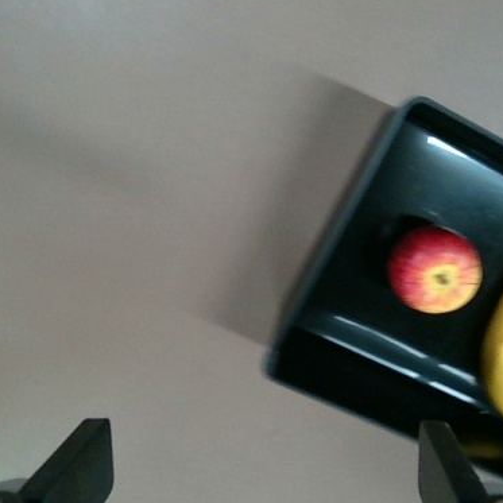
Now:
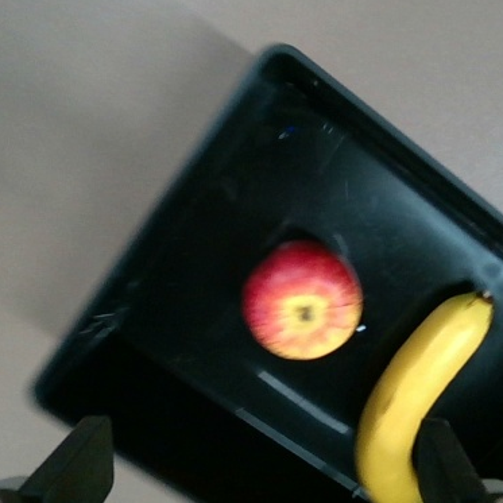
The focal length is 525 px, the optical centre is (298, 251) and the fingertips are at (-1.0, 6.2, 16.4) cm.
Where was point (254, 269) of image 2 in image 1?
[393, 252]
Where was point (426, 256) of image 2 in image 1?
out of view
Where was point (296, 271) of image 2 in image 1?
[432, 249]
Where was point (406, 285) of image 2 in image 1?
[501, 244]
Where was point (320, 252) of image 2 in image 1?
[444, 232]
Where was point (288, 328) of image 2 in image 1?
[432, 291]
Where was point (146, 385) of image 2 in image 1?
[324, 354]
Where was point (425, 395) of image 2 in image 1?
out of view
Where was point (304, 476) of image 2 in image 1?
[446, 402]
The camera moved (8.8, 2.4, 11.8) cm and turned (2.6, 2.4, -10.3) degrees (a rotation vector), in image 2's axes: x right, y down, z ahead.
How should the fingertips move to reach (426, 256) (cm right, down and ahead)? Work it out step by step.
In image 1: out of view, so can't triangulate
Depth by eye: about 37.3 cm
Right of the camera = (x - centre x) * depth / focal length = (426 - 298) * 37.3 / 525 = 9.1 cm
Down from the camera = (y - centre y) * depth / focal length = (256 - 251) * 37.3 / 525 = 0.4 cm
From the fingertips = (right, down, depth) - fingertips = (9.1, 0.4, 37.3) - (-1.0, 6.2, 16.4) = (10.1, -5.8, 20.9) cm
Would closing now pinch that exact spot? no
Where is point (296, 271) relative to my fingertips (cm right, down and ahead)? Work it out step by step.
In image 1: (432, 249)
Lens distortion: small
Without the rotation = (432, 249) rotated by (-2.6, -2.4, 10.3) degrees = (405, 294)
Parallax in x = 405 - 296 = 109 px
Pixels from centre = 405 - 298 = 107 px
Depth = (focal length * move right - pixels from centre * move ahead) / parallax = (525 * 8.8 - 107 * 11.8) / 109 = (4620 - 1262.6) / 109 = 3357.4 / 109 = 30.8 cm
Right of the camera = (x - centre x) * depth / focal length = (296 - 298) * 30.8 / 525 = -0.1 cm
Down from the camera = (y - centre y) * depth / focal length = (271 - 251) * 30.8 / 525 = 1.2 cm
From the fingertips = (right, down, depth) - fingertips = (-0.1, 1.2, 30.8) - (-1.0, 6.2, 16.4) = (0.9, -5.0, 14.4) cm
Would closing now pinch that exact spot? no
